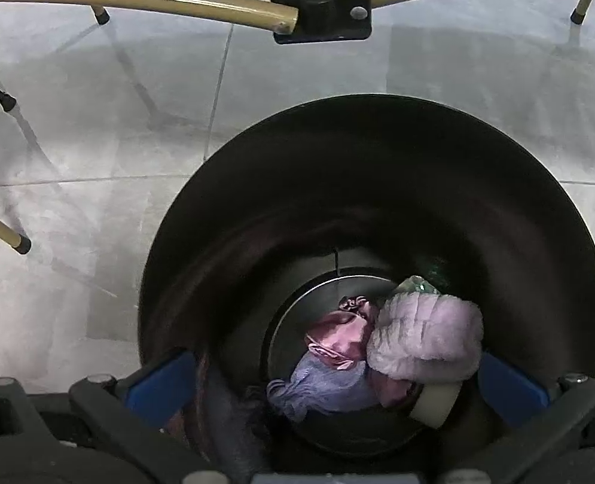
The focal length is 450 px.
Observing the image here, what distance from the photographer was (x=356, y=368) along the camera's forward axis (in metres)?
0.38

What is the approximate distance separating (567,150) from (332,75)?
0.33 meters

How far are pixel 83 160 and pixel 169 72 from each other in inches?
6.85

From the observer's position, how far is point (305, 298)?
0.44 m

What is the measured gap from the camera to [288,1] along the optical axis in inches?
7.47

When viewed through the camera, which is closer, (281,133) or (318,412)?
(281,133)

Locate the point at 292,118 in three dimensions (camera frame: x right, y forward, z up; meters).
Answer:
(-0.003, 0.219, 0.062)

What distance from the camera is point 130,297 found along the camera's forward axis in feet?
1.57

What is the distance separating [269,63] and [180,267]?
1.448 ft

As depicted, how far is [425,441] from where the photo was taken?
35.8 centimetres

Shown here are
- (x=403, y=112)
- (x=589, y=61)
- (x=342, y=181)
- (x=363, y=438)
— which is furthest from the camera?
(x=589, y=61)

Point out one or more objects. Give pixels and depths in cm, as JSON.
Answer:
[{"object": "folding table", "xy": [322, 5], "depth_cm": 18.5}, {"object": "fluffy lilac cloth", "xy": [427, 336], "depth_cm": 32.5}, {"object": "black round bin", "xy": [369, 154], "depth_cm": 25.2}, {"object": "white roll", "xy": [435, 404], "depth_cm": 35.3}]

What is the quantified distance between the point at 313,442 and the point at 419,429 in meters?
0.10

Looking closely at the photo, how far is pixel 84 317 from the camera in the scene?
1.561ft

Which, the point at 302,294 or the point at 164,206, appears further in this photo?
the point at 164,206

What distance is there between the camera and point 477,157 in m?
0.22

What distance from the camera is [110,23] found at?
0.66m

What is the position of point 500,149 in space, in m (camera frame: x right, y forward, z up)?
(0.102, 0.206, 0.047)
